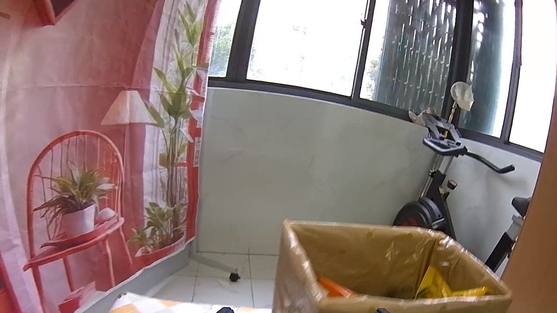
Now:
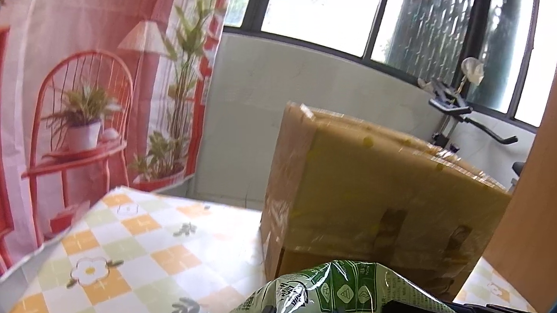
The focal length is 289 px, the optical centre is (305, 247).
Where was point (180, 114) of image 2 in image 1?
[174, 180]
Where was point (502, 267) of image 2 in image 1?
out of view
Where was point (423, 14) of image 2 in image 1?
[407, 41]
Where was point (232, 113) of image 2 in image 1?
[226, 170]
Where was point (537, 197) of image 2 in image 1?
[539, 249]
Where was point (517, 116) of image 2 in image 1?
[512, 139]
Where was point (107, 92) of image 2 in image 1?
[97, 172]
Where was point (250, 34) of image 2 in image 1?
[236, 85]
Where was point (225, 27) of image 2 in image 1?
[209, 80]
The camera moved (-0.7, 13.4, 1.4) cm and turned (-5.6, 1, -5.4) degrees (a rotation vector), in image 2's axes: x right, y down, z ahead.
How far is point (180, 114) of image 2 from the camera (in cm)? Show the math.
In image 1: (174, 180)
Lens distortion: too large to triangulate
Depth by eye ≈ 110.7 cm
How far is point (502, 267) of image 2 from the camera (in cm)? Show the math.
In image 1: out of view, so can't triangulate
Depth by eye ≈ 65.5 cm
